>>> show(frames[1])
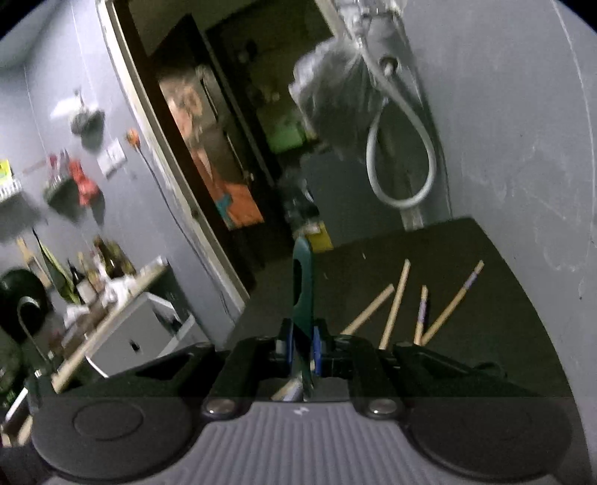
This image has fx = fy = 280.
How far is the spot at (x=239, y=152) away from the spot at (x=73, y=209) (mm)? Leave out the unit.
1026
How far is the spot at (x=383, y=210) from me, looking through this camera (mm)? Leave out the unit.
1139
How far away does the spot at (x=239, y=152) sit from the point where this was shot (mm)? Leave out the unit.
1570
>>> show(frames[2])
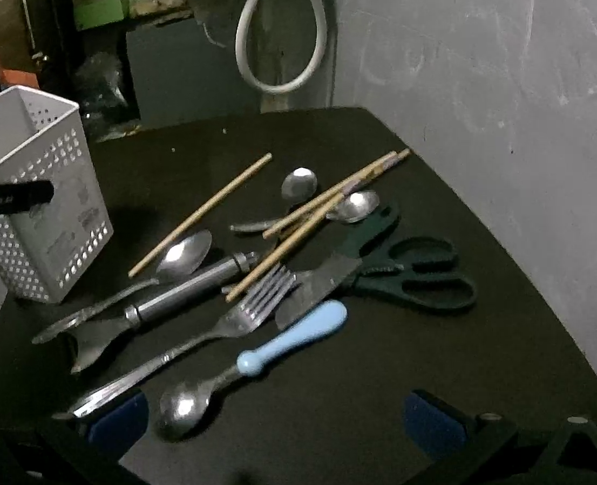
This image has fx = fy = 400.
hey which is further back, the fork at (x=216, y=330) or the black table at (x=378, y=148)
black table
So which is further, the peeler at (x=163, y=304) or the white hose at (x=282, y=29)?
white hose
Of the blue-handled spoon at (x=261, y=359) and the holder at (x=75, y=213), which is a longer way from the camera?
holder
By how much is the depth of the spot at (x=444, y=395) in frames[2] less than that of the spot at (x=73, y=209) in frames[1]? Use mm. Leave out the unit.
815
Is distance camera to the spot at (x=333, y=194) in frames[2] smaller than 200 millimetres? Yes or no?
No
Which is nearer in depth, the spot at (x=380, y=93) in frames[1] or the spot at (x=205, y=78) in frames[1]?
spot at (x=380, y=93) in frames[1]
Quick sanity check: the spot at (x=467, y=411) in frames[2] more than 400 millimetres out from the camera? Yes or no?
No
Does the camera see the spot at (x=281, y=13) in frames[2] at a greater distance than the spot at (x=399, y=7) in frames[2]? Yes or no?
Yes
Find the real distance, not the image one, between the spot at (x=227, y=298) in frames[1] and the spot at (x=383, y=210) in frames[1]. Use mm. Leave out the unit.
755
